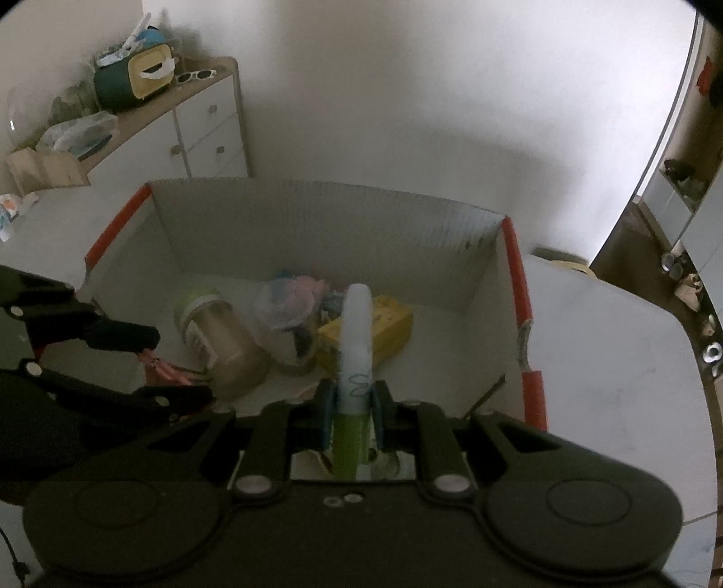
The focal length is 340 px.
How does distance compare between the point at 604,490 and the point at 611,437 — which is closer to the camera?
the point at 604,490

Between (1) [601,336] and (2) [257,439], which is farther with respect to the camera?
(1) [601,336]

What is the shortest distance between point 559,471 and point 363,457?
9.4 cm

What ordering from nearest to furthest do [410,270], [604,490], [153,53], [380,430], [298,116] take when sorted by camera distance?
[604,490] → [380,430] → [410,270] → [153,53] → [298,116]

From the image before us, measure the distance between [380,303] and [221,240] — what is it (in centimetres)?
13.8

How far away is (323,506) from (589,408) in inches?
10.66

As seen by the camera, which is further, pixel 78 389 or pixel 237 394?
pixel 237 394

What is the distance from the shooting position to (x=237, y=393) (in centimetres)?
22.1

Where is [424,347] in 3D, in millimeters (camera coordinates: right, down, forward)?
(53, 30, 256)

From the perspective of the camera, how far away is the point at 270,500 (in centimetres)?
5.6

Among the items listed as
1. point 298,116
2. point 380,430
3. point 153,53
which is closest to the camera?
point 380,430

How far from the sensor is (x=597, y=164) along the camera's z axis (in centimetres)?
72.7

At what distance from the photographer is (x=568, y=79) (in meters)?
0.580

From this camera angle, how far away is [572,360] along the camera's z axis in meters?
0.253

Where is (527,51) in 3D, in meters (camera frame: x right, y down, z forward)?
(0.425, -0.634, 0.564)

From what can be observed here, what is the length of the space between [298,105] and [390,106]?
0.867 ft

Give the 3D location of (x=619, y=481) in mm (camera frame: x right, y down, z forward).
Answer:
(59, 38, 50)

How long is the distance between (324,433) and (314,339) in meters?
0.118

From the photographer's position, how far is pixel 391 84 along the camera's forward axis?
29.30 inches

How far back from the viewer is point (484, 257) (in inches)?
8.87

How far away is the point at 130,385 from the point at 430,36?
2.966 ft

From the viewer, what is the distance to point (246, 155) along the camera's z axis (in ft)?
3.257

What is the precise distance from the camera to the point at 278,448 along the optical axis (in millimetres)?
76
